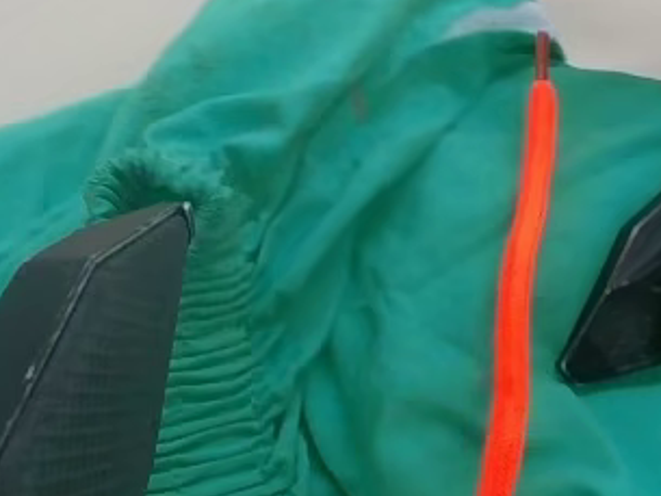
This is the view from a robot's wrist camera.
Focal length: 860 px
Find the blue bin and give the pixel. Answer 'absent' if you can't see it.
absent
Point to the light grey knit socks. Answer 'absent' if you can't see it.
absent
